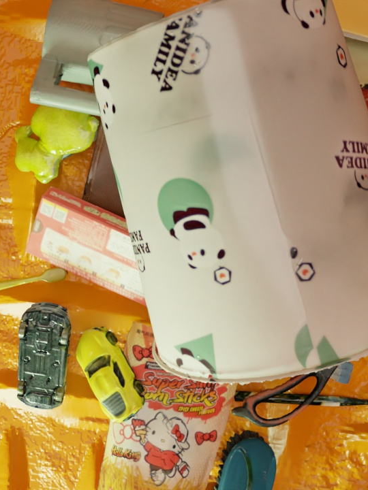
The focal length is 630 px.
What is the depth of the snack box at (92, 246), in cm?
64.2
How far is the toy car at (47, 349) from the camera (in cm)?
67.5
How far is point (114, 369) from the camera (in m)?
0.634
